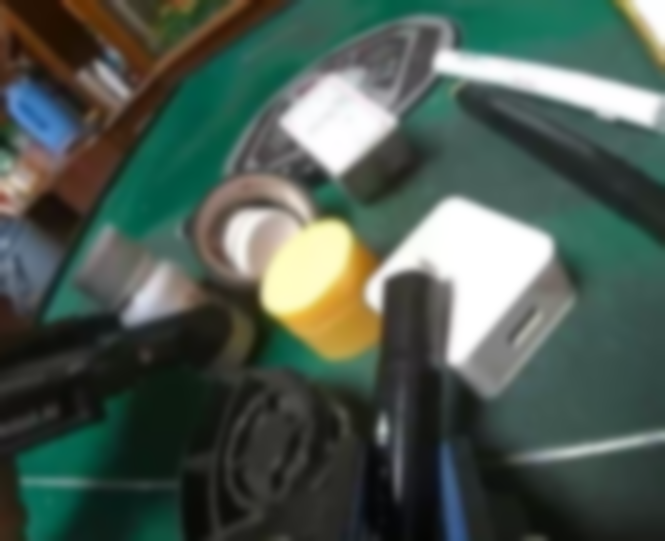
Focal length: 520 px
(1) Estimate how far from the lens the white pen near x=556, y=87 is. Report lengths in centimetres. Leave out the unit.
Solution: 18.6
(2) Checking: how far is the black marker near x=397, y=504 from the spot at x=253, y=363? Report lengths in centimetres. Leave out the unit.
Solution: 12.2
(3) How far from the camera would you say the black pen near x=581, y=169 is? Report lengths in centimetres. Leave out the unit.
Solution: 15.4
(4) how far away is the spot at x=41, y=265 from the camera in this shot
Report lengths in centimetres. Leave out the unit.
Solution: 114.4
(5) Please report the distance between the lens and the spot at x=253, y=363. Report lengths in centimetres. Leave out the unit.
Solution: 21.4
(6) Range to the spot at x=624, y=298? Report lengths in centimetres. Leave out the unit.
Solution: 12.9
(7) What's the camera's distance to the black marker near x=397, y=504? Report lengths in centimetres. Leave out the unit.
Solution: 10.3
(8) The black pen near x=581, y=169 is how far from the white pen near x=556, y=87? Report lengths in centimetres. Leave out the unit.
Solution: 5.3
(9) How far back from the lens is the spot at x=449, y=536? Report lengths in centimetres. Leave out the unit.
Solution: 8.5
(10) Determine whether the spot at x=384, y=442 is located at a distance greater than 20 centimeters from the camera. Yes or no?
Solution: no
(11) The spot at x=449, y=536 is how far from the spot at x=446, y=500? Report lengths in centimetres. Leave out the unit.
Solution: 1.0
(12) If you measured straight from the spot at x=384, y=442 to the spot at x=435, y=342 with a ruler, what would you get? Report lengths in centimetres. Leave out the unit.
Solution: 2.9
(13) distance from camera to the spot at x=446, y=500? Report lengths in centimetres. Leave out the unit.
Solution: 9.5
